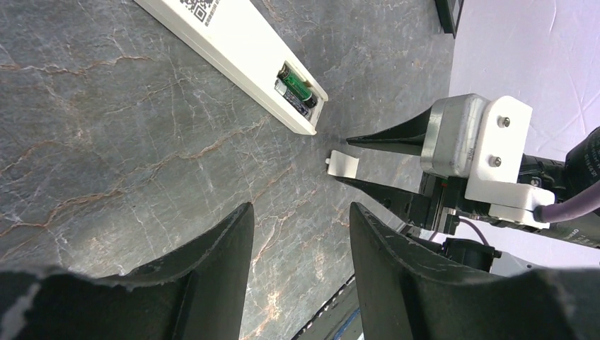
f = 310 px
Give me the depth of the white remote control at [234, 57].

About 15.8cm.

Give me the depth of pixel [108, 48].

About 13.0cm.

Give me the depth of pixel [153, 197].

About 15.8cm.

